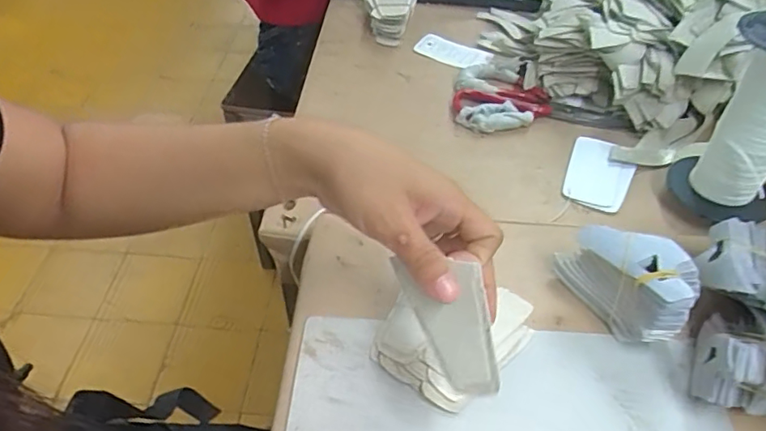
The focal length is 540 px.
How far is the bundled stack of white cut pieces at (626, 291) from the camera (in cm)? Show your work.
Edges: (553, 271), (698, 271)
True size ≈ 11.0 cm
Apparent size = 698 - 553 = 145 px
Distance = focal length · true size / apparent size = 540 · 11.0 / 145 = 41.0 cm
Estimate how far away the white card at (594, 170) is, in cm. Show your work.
Edges: (609, 142), (586, 206)
True size ≈ 7.4 cm
Apparent size = √((609 - 586)² + (206 - 142)²) = 68 px
Distance = focal length · true size / apparent size = 540 · 7.4 / 68 = 58.8 cm
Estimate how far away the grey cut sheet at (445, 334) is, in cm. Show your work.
Edges: (449, 259), (475, 396)
True size ≈ 8.1 cm
Apparent size = √((475 - 449)² + (396 - 259)²) = 139 px
Distance = focal length · true size / apparent size = 540 · 8.1 / 139 = 31.5 cm
